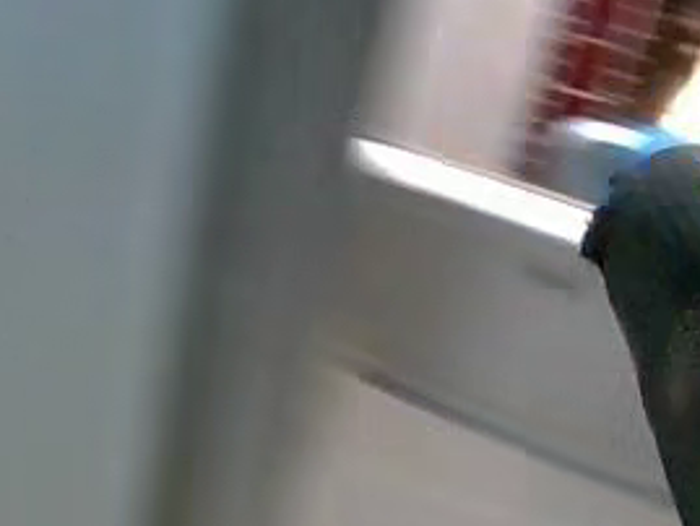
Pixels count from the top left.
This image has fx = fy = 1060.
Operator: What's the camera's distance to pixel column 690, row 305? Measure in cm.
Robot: about 9.0 cm
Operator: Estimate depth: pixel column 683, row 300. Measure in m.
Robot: about 0.091 m
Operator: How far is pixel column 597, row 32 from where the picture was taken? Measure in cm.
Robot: about 90.4 cm
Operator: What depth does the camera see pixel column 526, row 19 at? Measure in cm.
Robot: about 89.1 cm
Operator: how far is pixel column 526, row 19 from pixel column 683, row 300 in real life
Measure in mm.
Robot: about 835 mm
